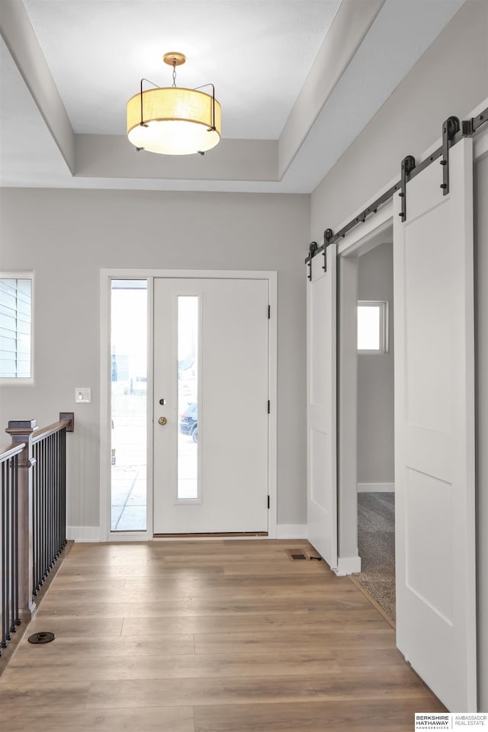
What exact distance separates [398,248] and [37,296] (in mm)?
2900

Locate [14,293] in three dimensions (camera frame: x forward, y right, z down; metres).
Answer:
(4.54, -1.75, -0.56)

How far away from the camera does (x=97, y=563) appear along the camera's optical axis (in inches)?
157

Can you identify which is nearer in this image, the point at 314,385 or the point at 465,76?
the point at 465,76

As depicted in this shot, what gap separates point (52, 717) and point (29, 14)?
9.76 ft

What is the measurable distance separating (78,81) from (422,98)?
1.95 meters

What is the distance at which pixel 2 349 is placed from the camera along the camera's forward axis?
178 inches

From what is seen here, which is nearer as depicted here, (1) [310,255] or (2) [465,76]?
(2) [465,76]

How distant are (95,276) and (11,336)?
79 centimetres

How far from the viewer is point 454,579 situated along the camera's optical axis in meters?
2.12

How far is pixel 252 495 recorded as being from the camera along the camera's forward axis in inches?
183

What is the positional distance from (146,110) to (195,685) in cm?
254

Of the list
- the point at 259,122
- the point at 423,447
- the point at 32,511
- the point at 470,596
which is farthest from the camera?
the point at 259,122

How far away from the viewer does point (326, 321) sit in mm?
3957

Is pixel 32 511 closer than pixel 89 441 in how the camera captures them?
Yes

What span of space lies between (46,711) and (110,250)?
3.18 meters

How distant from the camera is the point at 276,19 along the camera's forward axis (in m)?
2.79

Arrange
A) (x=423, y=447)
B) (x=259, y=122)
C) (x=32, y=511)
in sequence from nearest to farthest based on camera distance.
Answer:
1. (x=423, y=447)
2. (x=32, y=511)
3. (x=259, y=122)

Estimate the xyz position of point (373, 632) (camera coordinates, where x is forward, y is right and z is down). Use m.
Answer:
(2.95, 0.64, 1.32)

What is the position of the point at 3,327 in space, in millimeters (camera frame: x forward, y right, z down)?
(4508, -1823, -292)

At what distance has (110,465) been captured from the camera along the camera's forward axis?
178 inches

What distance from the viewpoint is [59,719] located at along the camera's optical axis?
2209mm

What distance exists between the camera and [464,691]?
2.03m
